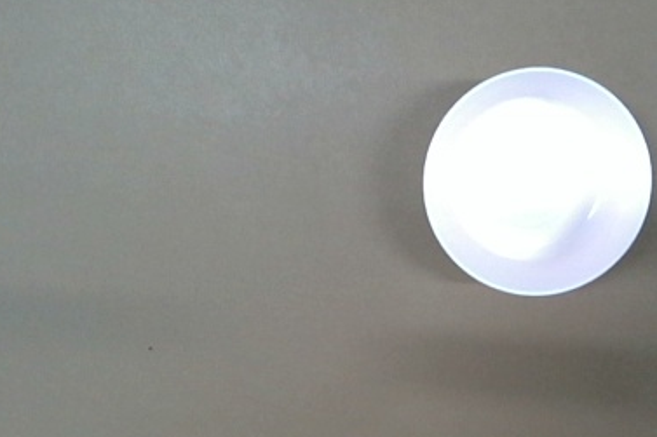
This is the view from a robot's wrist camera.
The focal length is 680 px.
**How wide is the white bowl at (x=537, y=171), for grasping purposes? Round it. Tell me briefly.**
About 12 cm across.

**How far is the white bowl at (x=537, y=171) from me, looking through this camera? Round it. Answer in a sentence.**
Its depth is about 40 cm.

